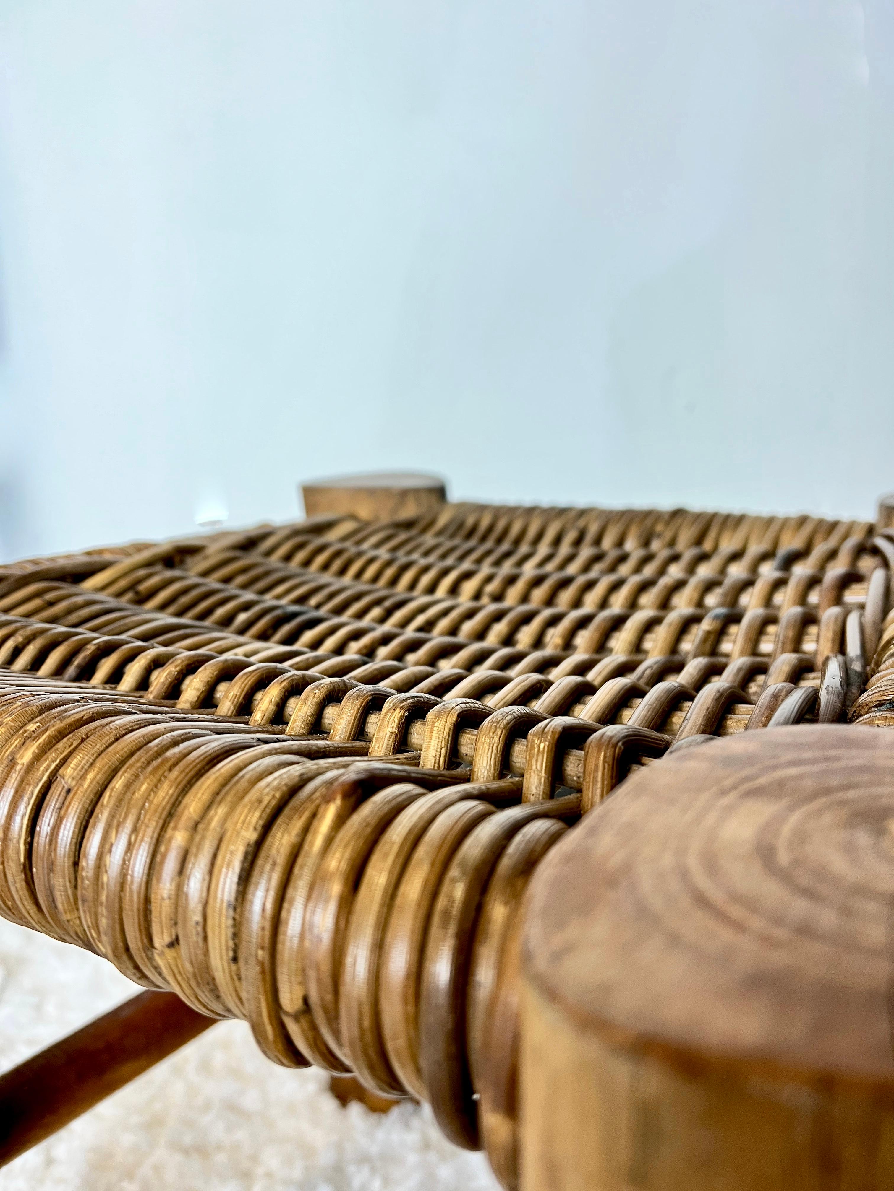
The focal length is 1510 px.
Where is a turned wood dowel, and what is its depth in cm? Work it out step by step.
Location: (375, 496)
Endpoints: (302, 497), (446, 493)
Size in pixels = √((446 - 302)² + (497 - 493)²) = 144 px
Real size ≈ 4.5 cm
Depth = focal length × real size / size in pixels = 1510 × 4.5 / 144 = 47.2 cm
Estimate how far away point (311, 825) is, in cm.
24.7
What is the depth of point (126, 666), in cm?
32.9
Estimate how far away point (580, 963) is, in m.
0.208
